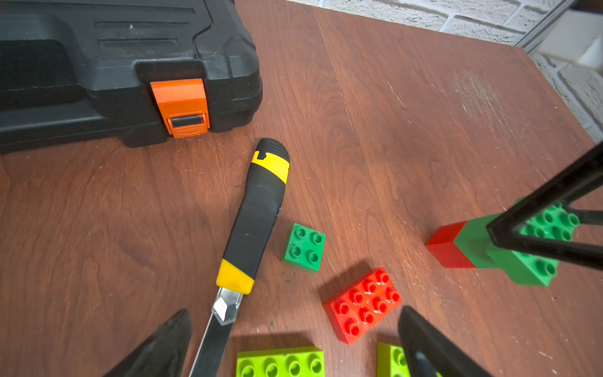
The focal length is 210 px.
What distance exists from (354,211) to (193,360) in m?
0.186

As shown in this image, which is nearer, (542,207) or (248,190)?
(542,207)

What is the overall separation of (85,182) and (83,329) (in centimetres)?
10.7

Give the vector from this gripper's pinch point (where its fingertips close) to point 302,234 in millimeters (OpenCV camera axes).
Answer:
(5, -17, 93)

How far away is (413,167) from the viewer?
11.15 inches

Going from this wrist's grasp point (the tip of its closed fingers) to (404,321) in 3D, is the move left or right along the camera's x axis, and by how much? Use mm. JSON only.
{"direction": "right", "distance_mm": 45}

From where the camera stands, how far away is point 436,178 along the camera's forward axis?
28.6cm

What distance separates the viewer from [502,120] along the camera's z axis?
383 millimetres

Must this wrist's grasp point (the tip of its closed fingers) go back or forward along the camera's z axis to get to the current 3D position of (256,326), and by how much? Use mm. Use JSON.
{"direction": "forward", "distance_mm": 75}

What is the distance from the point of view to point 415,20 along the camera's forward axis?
455 mm

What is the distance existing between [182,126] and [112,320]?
0.148 metres

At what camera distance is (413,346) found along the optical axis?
8.2 centimetres

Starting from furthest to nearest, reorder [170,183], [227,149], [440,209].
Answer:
1. [440,209]
2. [227,149]
3. [170,183]

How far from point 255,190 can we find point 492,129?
16.74 inches

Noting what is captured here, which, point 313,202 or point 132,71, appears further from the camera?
point 313,202

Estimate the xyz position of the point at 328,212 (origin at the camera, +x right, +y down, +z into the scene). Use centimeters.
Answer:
(3.3, 1.8, 22.6)

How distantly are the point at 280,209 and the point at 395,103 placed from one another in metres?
0.253

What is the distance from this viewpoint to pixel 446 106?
1.173ft

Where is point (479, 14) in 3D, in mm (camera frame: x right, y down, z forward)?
(411, -380, 476)

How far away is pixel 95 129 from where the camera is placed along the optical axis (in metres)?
0.154

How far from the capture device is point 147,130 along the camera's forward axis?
17.4 cm

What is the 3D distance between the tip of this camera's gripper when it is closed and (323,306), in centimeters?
10.6

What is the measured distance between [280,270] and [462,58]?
54.0cm

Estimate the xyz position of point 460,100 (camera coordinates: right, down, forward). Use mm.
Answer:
(291, -157, 375)

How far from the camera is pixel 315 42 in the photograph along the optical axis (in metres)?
0.330

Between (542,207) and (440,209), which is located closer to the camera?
(542,207)

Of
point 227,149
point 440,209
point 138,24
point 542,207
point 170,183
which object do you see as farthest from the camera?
point 440,209
